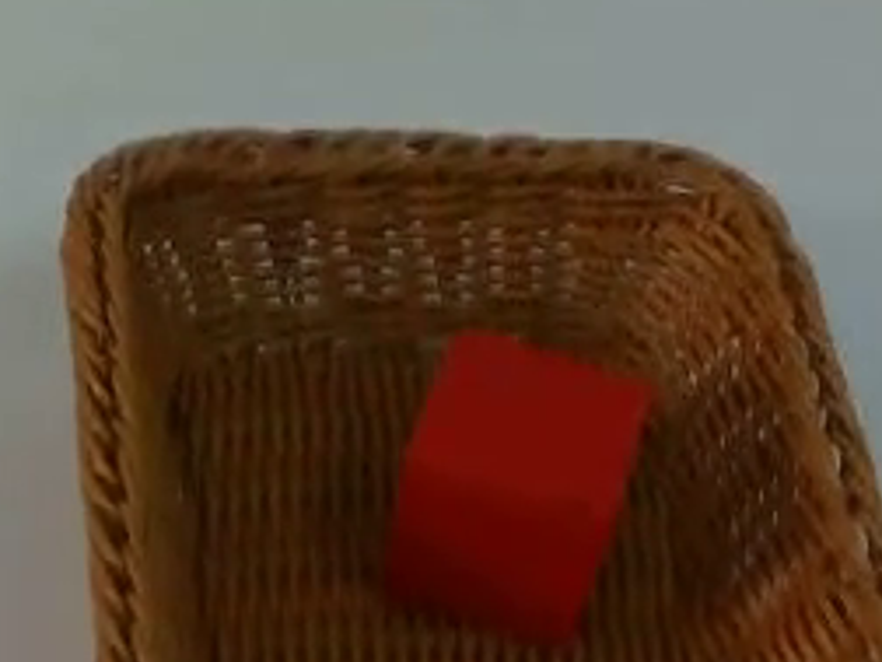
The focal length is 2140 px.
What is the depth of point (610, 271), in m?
0.58
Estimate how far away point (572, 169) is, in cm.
56.2
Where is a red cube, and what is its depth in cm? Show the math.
Position in the image: (523, 436)
Endpoints: (472, 617), (549, 355)
Apparent span = sqrt((549 - 472)**2 + (617 - 355)**2) = 273 px
Real span ~ 6.5 cm
Distance from the camera = focal length * real span / apparent span = 2140 * 6.5 / 273 = 51.0 cm
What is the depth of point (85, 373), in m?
0.50
